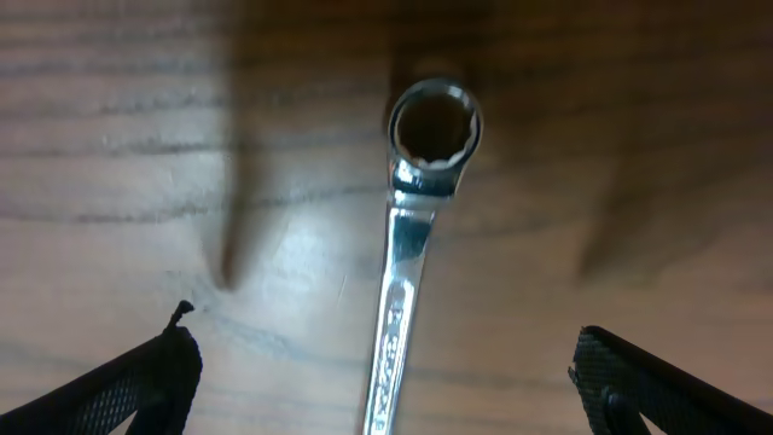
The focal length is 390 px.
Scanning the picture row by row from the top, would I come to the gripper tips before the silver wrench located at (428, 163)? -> No.
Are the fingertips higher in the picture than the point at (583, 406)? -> Yes.
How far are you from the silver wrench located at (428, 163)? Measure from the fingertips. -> About 1.9 inches.
